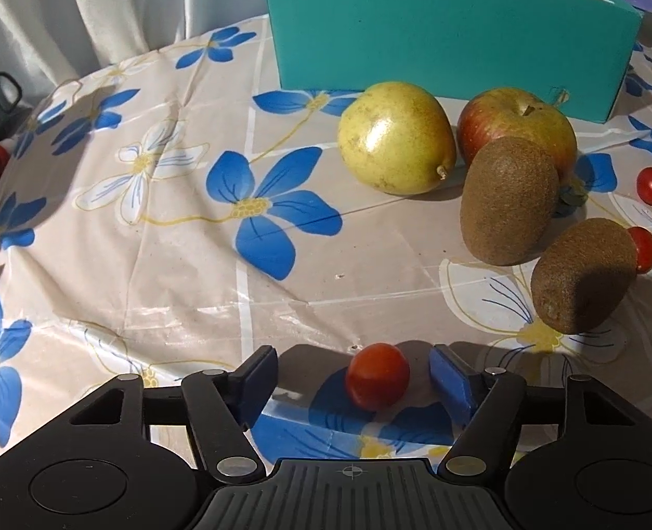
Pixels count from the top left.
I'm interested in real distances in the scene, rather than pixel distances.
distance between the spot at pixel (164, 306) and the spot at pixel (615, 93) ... 35 cm.
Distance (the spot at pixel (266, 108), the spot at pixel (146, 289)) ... 17 cm.
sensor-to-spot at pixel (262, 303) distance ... 18 cm.
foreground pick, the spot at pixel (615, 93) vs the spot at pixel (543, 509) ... The spot at pixel (543, 509).
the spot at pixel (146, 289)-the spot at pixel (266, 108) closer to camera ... The spot at pixel (146, 289).
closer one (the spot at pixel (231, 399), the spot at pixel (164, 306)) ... The spot at pixel (231, 399).
